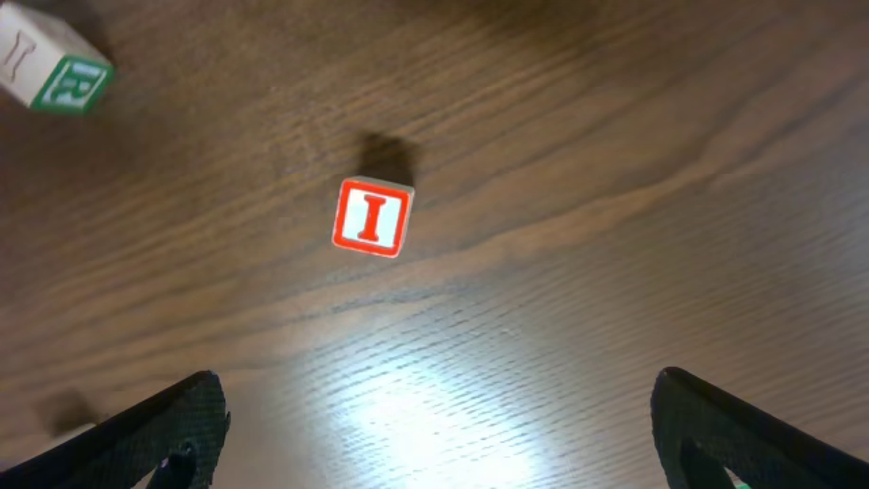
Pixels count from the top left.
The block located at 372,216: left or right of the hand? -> Left.
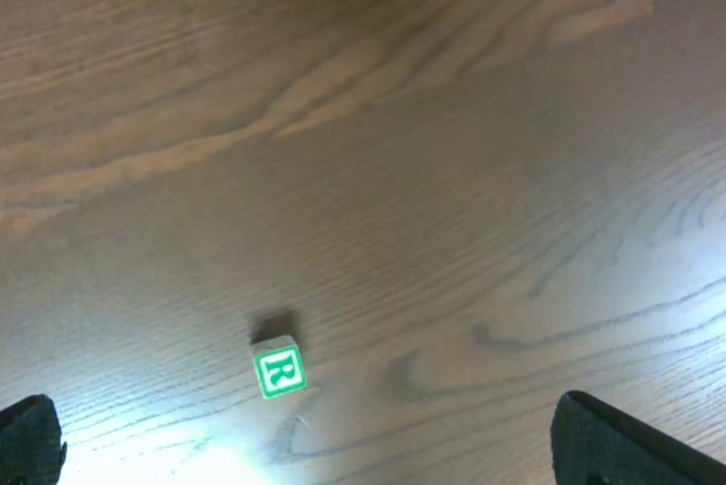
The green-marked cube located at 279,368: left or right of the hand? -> Left.
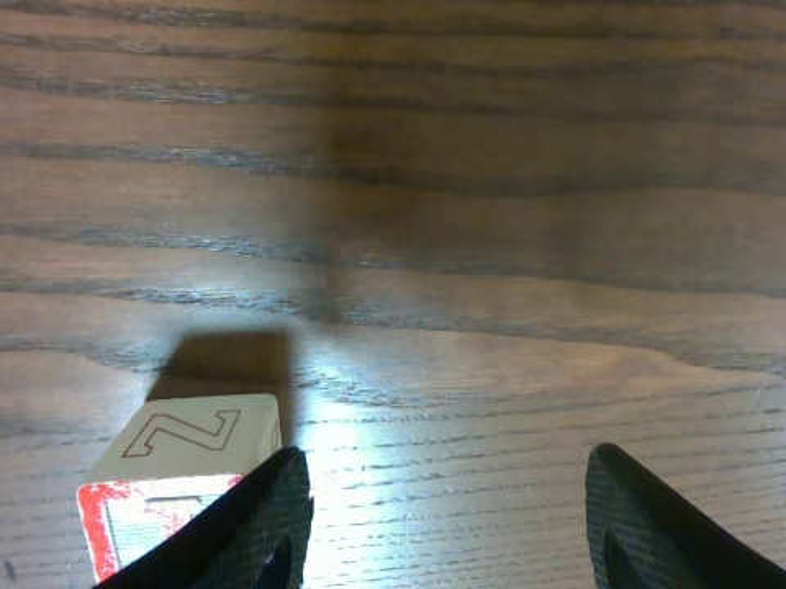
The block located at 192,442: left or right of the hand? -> Left.
